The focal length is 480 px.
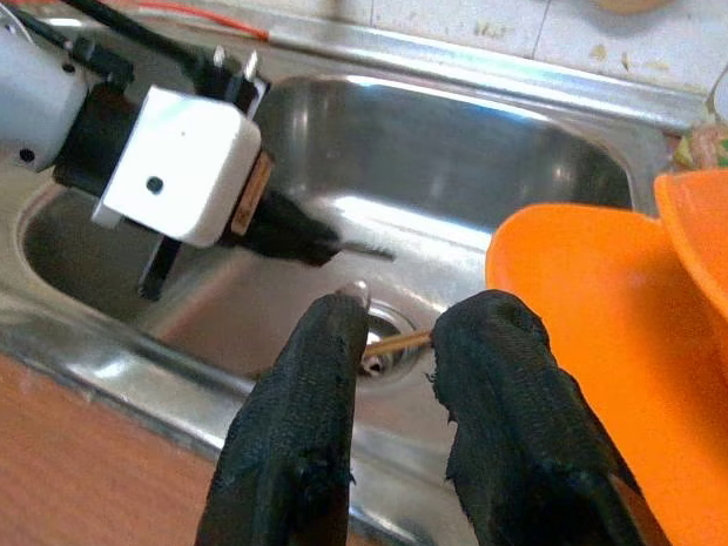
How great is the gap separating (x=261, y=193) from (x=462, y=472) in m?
0.14

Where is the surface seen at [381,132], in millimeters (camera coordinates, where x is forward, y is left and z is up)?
(495, -18, 148)

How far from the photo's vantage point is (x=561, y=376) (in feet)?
0.23

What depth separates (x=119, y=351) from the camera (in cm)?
18.4

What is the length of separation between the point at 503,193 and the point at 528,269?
0.28m

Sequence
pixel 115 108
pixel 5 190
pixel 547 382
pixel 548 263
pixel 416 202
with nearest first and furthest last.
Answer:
1. pixel 547 382
2. pixel 115 108
3. pixel 548 263
4. pixel 5 190
5. pixel 416 202

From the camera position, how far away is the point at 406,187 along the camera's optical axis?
516 millimetres

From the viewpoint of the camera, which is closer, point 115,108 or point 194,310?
point 115,108

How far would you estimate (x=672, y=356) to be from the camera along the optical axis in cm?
18.8

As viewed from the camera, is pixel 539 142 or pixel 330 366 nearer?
pixel 330 366

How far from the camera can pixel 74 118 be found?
6.85 inches

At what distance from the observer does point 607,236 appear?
0.779ft

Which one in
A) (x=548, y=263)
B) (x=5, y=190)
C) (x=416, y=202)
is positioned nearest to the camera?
(x=548, y=263)

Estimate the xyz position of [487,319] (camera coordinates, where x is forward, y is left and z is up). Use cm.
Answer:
(8.8, -2.3, -0.9)

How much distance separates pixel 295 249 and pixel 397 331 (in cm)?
21.5

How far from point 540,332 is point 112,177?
0.523 feet

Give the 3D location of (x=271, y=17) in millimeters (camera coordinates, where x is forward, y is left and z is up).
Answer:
(567, 112, 311)

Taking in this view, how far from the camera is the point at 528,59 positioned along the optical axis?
0.49 meters

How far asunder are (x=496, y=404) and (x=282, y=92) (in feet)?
1.49

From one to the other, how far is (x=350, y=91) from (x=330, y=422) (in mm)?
469

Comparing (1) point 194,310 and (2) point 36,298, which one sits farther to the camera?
(1) point 194,310

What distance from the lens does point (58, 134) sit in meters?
0.17

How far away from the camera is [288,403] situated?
0.217 ft
